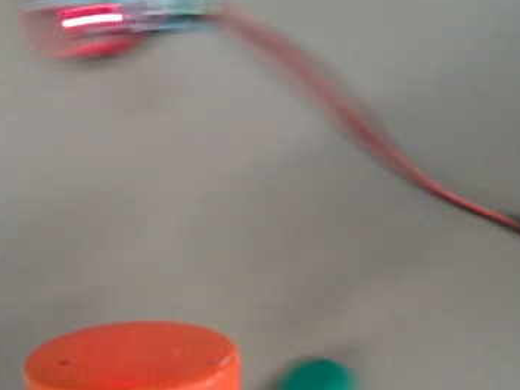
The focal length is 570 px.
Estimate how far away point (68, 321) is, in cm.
28.4
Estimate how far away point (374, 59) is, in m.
0.262
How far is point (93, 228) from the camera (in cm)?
27.1
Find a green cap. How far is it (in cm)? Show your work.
Position in the image: (318, 384)
Endpoints: (279, 386), (357, 386)
Size in the image = 357 - 279 = 78 px
Actual size ~ 4.0 cm
Distance = focal length * actual size / size in the image = 570 * 4.0 / 78 = 29.2 cm
